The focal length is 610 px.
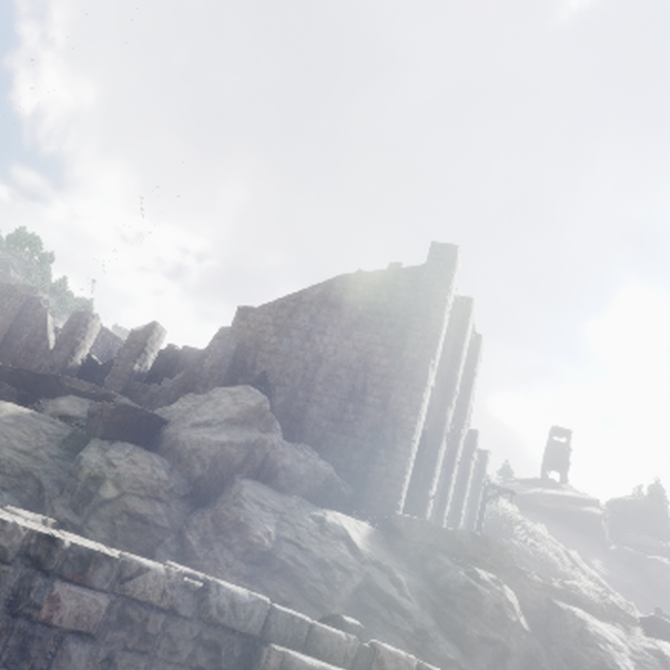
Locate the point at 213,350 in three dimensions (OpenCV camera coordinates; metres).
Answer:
(-6.12, 0.69, 30.26)

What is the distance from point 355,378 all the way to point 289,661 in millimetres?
20836

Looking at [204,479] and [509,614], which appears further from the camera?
[204,479]

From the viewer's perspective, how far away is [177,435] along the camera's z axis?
21.7 metres

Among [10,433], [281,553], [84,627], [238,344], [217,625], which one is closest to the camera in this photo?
[84,627]

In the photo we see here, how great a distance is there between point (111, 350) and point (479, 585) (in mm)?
45893

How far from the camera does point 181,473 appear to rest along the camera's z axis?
2030 cm

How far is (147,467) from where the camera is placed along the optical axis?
19217 millimetres

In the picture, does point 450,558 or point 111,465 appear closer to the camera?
point 111,465

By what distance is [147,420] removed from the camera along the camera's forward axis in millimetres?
22841

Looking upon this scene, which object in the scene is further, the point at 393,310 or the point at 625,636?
the point at 393,310

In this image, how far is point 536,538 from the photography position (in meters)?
48.0

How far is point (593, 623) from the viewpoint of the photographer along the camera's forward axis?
66.3 ft

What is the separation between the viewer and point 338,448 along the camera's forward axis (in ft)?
87.6

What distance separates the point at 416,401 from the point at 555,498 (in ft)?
205

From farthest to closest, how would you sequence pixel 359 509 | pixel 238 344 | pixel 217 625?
pixel 238 344 > pixel 359 509 > pixel 217 625

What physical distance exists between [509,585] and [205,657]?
16653mm

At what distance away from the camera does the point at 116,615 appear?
6569mm

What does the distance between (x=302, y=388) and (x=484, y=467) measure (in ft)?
65.7

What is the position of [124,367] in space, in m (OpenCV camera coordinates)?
(-11.00, 1.61, 31.40)

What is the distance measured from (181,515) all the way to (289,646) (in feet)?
40.8

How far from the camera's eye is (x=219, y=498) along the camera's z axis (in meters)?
19.5

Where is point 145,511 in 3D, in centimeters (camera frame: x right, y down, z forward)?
(-558, 504, 1829)
